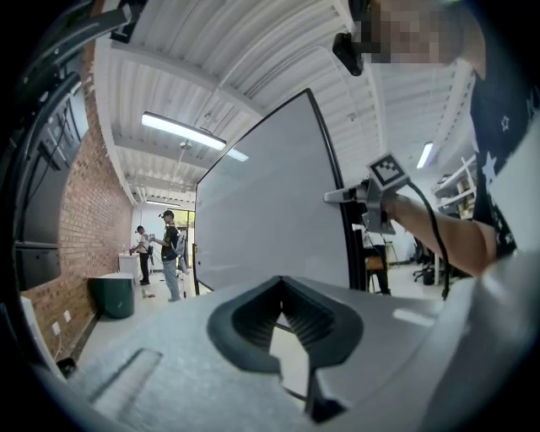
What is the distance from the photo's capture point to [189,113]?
1.182 meters

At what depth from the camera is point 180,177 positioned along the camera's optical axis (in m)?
2.459

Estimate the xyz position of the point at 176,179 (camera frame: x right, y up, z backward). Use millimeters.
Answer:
(-2172, 829, -2489)

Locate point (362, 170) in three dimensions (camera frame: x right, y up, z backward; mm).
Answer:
(2328, 1154, -2741)

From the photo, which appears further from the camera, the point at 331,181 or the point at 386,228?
the point at 331,181

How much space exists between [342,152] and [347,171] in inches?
35.78

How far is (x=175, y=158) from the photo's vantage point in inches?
68.51

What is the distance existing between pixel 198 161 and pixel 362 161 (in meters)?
3.403

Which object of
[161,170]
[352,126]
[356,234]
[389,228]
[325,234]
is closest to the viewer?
[389,228]

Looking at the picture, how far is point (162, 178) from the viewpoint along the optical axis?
90.75 inches

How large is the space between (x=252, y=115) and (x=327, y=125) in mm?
1116

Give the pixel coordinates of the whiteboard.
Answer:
(261, 210)

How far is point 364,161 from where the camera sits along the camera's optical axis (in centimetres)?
237.7

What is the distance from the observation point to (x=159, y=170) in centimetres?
200.3

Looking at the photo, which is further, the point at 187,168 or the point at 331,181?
the point at 187,168

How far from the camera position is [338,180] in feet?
0.952

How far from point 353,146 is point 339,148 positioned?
11.03 inches

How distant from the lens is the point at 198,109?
3.819ft
